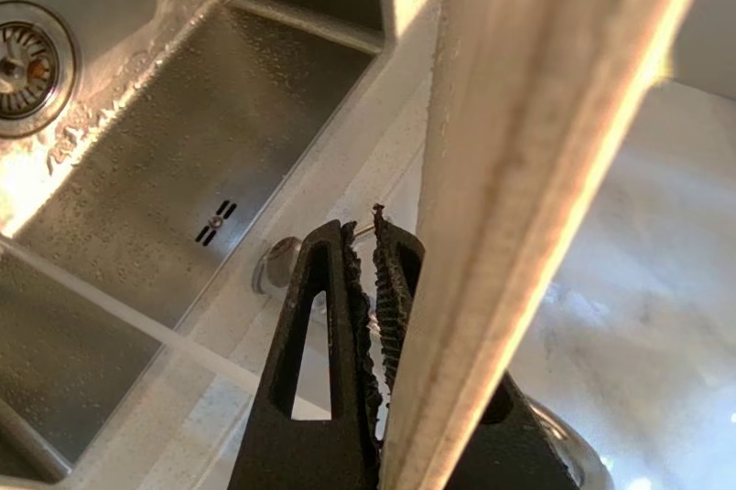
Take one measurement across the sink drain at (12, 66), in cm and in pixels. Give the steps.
Actual size: about 11.4 cm
Endpoints: (12, 2), (12, 136)
Size in pixels = 136 - 2 = 134 px
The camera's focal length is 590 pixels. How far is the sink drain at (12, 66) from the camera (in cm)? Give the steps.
Distance from the camera = focal length * actual size / size in pixels = 590 * 11.4 / 134 = 50.2 cm
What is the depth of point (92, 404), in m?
0.495
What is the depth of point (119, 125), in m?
0.607
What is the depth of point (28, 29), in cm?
49.9
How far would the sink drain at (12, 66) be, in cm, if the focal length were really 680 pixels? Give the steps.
Distance from the camera = focal length * actual size / size in pixels = 680 * 11.4 / 134 = 57.9 cm
